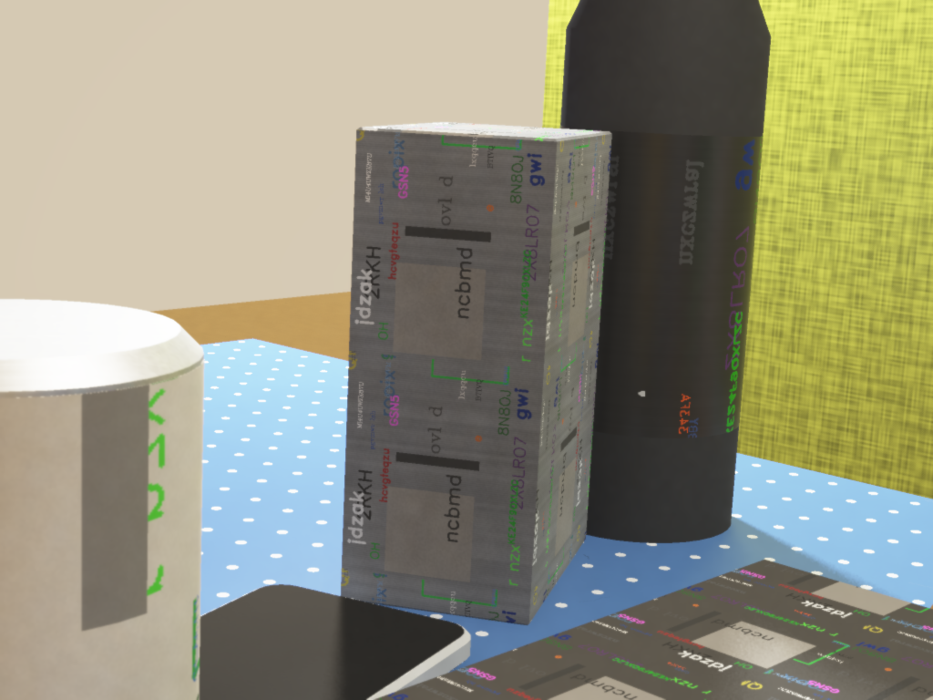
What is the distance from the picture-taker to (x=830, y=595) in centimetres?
41.9

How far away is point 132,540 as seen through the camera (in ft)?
0.775

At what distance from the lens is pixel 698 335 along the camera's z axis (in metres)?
0.543

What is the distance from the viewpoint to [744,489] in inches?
24.98

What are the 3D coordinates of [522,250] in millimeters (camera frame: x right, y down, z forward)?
(17, -30, 445)

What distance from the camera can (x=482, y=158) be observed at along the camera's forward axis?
1.455 ft

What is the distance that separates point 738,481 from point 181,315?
16.074 feet

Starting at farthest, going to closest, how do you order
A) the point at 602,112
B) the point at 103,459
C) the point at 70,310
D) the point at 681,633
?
the point at 602,112, the point at 681,633, the point at 70,310, the point at 103,459

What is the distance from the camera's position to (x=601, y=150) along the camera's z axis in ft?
1.673

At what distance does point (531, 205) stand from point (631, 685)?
0.153 meters

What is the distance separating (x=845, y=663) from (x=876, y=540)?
21.0 centimetres

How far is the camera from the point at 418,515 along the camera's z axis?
46.7 cm

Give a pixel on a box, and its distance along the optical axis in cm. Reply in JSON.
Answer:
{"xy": [471, 364], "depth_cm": 45.5}

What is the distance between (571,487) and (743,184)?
0.420ft

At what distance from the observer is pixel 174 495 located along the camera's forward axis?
0.800 ft

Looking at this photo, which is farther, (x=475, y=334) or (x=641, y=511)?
(x=641, y=511)

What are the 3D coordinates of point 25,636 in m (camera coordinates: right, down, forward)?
(-0.067, 0.044, 0.228)

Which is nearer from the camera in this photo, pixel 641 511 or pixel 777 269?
pixel 641 511
